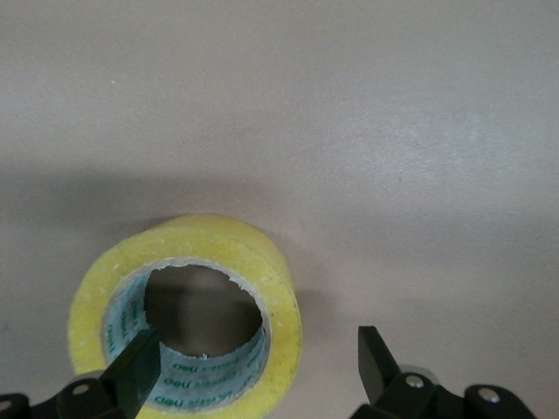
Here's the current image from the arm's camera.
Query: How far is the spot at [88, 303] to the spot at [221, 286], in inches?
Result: approx 2.8 in
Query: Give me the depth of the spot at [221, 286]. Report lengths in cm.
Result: Roughly 20.4 cm.
